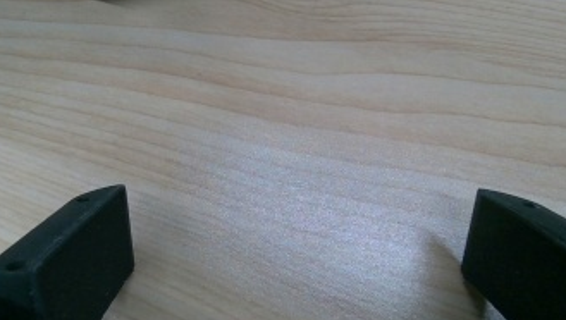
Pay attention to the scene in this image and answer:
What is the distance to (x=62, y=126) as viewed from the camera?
91mm

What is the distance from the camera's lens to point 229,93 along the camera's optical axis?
9.9 centimetres

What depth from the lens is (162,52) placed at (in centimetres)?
10.5

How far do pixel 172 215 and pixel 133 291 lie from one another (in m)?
0.017

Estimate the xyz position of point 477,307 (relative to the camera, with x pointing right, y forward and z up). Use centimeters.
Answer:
(3.8, 7.5, -2.9)

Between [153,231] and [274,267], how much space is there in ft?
0.089

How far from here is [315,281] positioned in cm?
7.5

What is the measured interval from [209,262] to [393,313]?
38 millimetres

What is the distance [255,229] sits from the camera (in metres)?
0.080

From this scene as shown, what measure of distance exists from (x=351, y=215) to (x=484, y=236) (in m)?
0.026

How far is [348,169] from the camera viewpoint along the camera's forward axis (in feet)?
0.292

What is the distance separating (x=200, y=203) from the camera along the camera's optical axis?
83 mm

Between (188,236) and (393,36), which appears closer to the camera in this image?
(188,236)

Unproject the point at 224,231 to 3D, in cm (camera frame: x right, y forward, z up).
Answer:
(-1.3, 8.0, -1.5)

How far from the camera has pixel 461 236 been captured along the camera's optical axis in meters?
0.082

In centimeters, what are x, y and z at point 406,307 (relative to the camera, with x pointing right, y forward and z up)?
(2.4, 7.4, -2.9)

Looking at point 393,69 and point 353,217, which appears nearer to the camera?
point 353,217

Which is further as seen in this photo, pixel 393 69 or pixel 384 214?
pixel 393 69

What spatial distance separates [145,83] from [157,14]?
0.027 metres

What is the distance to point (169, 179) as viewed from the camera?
3.35 inches
